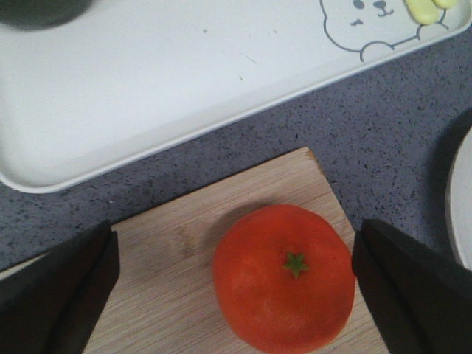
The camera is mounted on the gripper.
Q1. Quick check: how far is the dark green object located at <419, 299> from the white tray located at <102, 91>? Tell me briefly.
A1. Around 231 millimeters.

